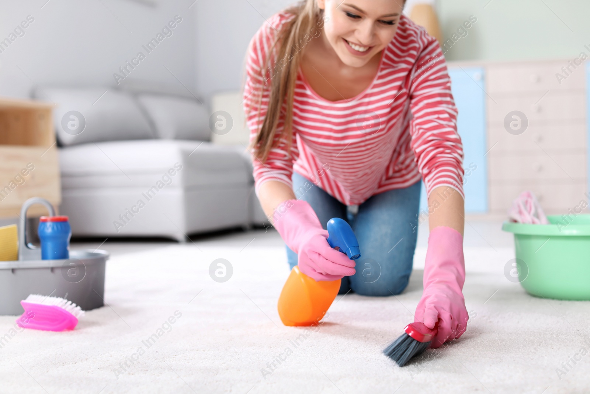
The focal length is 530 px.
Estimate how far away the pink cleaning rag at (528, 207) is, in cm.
111.2
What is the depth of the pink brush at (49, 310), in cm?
96.2
